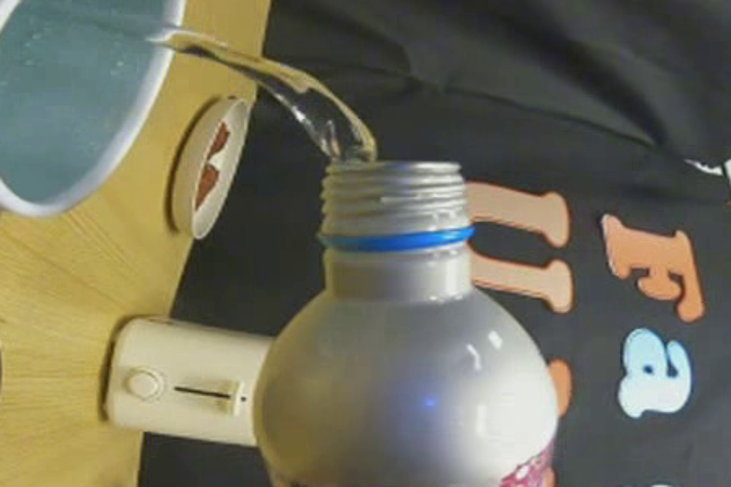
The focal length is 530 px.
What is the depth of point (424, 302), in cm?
9.9
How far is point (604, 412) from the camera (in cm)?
95.1
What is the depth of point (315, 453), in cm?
9.6
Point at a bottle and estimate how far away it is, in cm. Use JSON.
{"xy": [402, 388], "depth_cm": 9.3}
